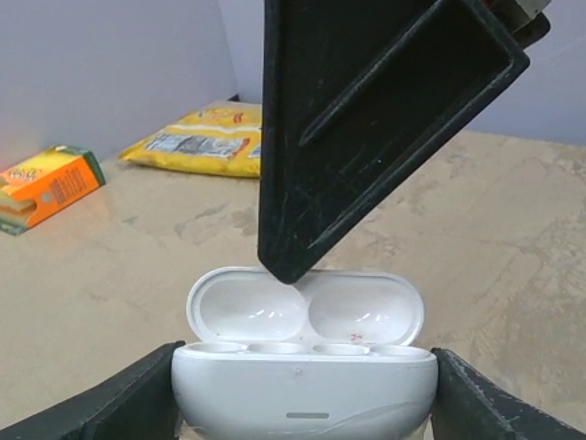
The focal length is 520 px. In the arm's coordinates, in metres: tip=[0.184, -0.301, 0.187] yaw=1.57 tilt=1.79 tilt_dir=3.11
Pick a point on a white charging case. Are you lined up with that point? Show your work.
White charging case: at (302, 368)
Going straight down, the gripper lands at: (307, 365)
Error right in the picture ~ 0.003 m
Error up in the picture ~ -0.019 m
Picture right, in the arm's axes = (cos(yaw), sin(yaw)) = (cos(1.57), sin(1.57)) = (0.001, 1.000)
Picture up, in the arm's axes = (-sin(yaw), cos(yaw)) = (-1.000, 0.001)
Move = error right * picture right + error up * picture up = 0.003 * (0.001, 1.000) + (-0.019) * (-1.000, 0.001) = (0.019, 0.003) m
Goal = tip + move = (0.184, -0.301) + (0.019, 0.003) = (0.203, -0.298) m
Length of the move = sqrt(0.019**2 + 0.003**2) = 0.019 m
Lined up (within 0.02 m)? 0.019 < 0.02, so yes
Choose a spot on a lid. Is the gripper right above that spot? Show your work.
Lid: at (237, 303)
Going straight down, the gripper lands at: (307, 365)
Error right in the picture ~ -0.016 m
Error up in the picture ~ 0.009 m
Picture right, in the arm's axes = (cos(yaw), sin(yaw)) = (cos(1.57), sin(1.57)) = (0.001, 1.000)
Picture up, in the arm's axes = (-sin(yaw), cos(yaw)) = (-1.000, 0.001)
Move = error right * picture right + error up * picture up = -0.016 * (0.001, 1.000) + 0.009 * (-1.000, 0.001) = (-0.009, -0.016) m
Goal = tip + move = (0.184, -0.301) + (-0.009, -0.016) = (0.175, -0.317) m
Length of the move = sqrt((-0.009)**2 + (-0.016)**2) = 0.018 m
Lined up (within 0.02 m)? 0.018 < 0.02, so yes
